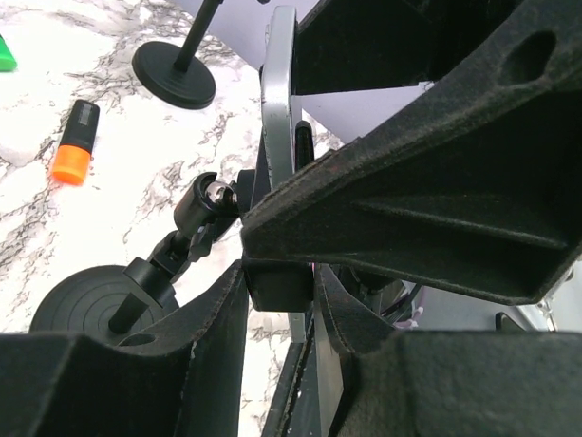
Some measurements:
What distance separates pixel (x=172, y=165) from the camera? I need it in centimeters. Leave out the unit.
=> 43.2
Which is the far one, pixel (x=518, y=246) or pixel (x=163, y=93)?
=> pixel (x=163, y=93)
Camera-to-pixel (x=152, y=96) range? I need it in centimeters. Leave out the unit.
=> 47.4
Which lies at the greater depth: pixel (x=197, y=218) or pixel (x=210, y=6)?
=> pixel (x=210, y=6)
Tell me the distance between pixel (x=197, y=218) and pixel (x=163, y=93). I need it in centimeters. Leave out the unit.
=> 35.9
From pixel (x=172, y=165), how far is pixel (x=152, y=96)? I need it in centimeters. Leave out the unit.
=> 10.9
